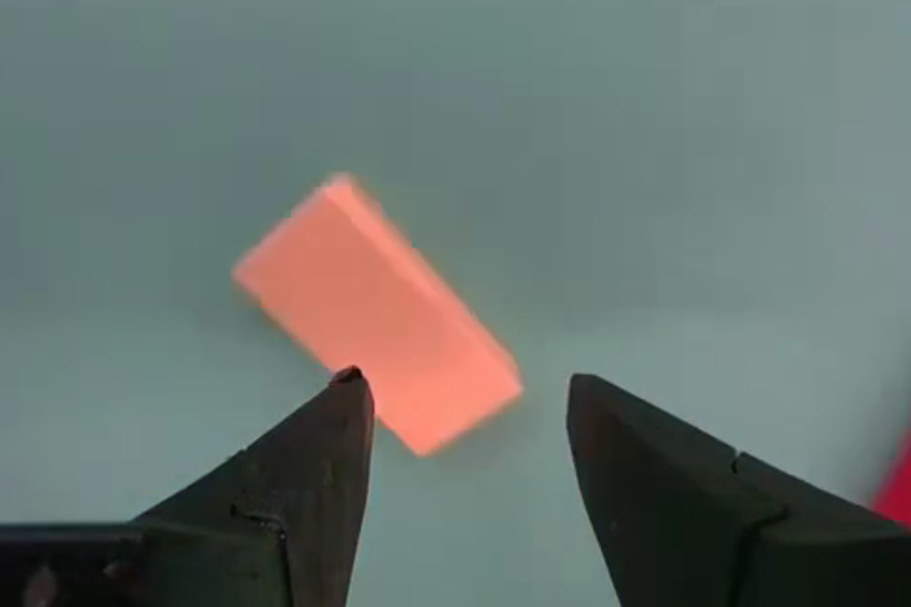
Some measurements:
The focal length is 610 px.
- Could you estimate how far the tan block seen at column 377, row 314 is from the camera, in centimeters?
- 13.8 centimeters.
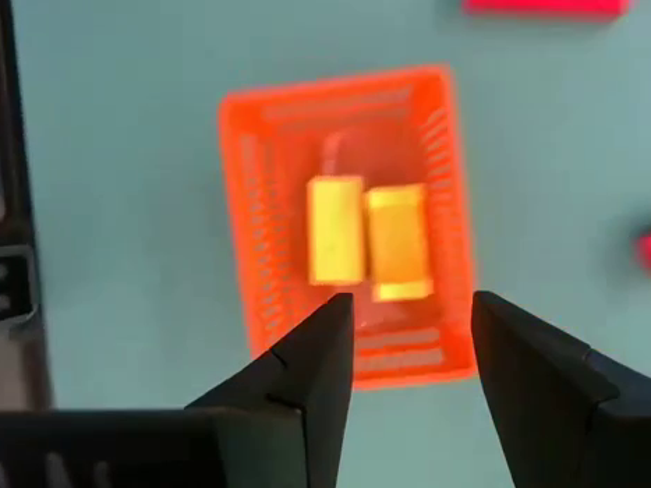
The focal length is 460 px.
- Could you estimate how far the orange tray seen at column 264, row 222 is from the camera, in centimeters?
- 24.9 centimeters.
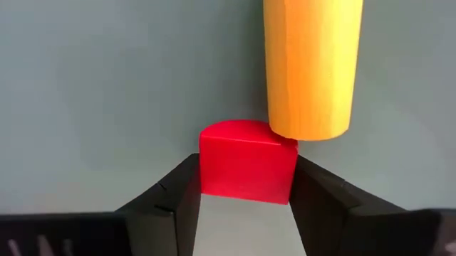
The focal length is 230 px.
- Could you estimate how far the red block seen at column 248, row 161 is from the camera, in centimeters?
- 9.2 centimeters.
